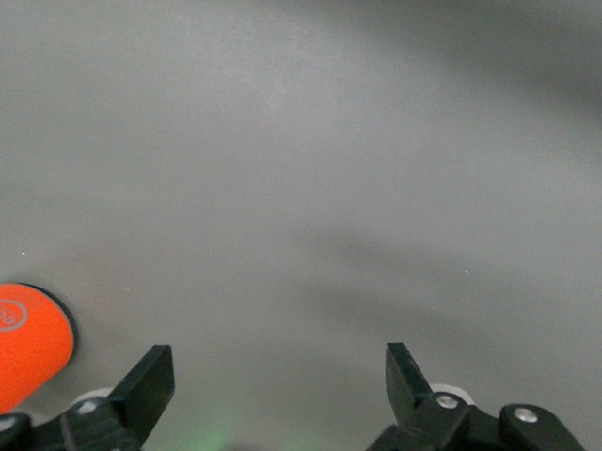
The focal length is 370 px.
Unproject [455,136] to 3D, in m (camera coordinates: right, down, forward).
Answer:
(0.214, -0.131, 0.513)

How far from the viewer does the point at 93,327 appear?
637mm

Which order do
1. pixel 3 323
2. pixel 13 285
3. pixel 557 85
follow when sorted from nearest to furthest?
pixel 557 85
pixel 3 323
pixel 13 285

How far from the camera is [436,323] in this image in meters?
0.584

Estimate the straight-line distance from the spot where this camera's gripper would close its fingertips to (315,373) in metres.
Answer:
0.497

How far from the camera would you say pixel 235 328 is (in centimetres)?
61.5

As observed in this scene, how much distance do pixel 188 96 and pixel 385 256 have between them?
37.7 centimetres

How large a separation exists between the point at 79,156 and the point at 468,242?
2.013 ft

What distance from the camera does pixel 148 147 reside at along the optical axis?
55.1 cm

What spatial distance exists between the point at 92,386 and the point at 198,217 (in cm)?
39.5

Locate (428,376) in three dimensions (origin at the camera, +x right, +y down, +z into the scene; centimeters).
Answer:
(20.9, 24.7, 60.9)

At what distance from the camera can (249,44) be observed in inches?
19.85

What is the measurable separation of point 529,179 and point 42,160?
737 mm

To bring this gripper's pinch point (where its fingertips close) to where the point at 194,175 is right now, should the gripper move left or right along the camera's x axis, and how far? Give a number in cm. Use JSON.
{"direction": "left", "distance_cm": 15.7}

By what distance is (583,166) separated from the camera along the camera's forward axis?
1.669 ft

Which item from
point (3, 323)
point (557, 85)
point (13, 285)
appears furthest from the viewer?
point (13, 285)

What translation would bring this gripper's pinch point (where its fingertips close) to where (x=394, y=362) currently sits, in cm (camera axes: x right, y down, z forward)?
(4.4, -1.2, -2.8)

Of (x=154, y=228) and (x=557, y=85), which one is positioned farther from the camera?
(x=154, y=228)

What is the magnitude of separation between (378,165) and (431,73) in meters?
0.142

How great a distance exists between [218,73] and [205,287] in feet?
1.084

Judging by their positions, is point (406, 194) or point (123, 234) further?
point (123, 234)

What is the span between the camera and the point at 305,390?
2.080ft

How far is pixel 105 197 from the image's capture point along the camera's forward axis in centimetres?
57.6

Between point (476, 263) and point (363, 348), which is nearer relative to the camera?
point (476, 263)

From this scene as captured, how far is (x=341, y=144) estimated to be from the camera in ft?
1.730

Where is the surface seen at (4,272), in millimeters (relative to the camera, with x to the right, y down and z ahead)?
(-517, 73, 623)

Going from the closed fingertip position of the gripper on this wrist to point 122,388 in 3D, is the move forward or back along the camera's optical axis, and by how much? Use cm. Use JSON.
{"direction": "back", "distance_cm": 4.5}
